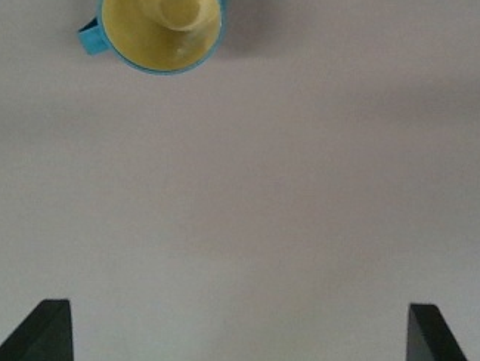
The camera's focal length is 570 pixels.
To grab the cup at (163, 0), should the operator jog the gripper to the right or left, as seen in the camera image?
(A) right
(B) left
Answer:
(B)
Would a gripper starting at the right edge of the image have less or more risk of hitting the handle at (93, 39) than one at the left edge?
(A) less
(B) more
Answer:
(A)
Turning the picture 90 degrees clockwise into portrait, which half would hold the cup at (163, 0), the bottom or top?
(A) bottom
(B) top
Answer:
(B)
